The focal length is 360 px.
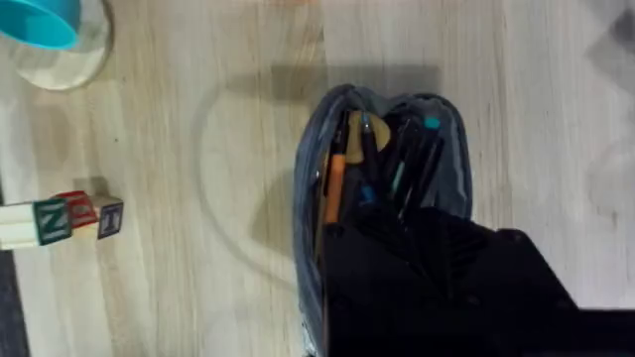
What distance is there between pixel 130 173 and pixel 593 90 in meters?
0.384

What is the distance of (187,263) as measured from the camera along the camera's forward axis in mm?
325

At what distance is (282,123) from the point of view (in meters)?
0.302

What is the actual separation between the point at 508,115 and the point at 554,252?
11.5 cm

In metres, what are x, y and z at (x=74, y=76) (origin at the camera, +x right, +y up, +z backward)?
(-0.207, 0.091, -0.311)

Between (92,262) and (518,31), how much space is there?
413mm

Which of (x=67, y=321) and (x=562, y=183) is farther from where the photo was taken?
(x=67, y=321)

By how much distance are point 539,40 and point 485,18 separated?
4.3 centimetres

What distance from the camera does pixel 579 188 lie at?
281 millimetres

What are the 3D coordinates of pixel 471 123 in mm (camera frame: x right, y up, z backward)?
(124, 46, -285)

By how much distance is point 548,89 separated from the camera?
10.87 inches

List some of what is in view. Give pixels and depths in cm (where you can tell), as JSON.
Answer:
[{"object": "wood coaster", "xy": [65, 69], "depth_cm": 31.1}, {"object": "soft grey-blue fabric bag", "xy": [382, 214]}, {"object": "orange pen", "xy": [333, 188], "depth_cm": 25.5}]

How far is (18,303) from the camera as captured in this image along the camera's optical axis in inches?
13.82

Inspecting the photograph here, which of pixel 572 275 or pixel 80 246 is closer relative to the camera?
pixel 572 275

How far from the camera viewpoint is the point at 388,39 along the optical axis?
28.6cm

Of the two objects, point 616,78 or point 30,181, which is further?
point 30,181

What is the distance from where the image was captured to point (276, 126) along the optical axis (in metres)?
0.303

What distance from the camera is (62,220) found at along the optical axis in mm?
261
